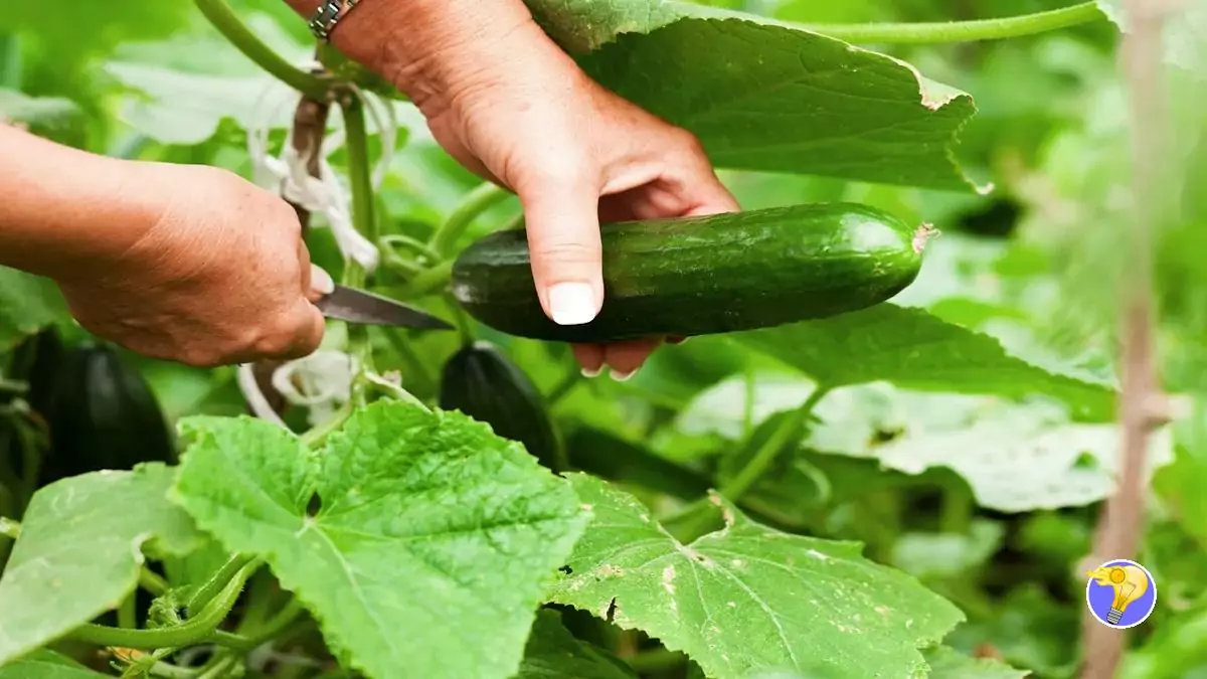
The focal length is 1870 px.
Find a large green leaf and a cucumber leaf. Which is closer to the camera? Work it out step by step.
Large green leaf: at (937, 435), depth ≈ 91.2 cm
Cucumber leaf: at (918, 358), depth ≈ 76.2 cm
Compare the depths: 76.2 < 91.2
Answer: cucumber leaf
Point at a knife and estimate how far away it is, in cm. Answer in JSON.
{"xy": [374, 311], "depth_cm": 70.6}
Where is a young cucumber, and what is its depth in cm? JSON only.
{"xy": [706, 272], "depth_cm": 65.2}
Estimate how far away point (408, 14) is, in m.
0.67
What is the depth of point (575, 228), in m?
0.64
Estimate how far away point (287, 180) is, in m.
0.76
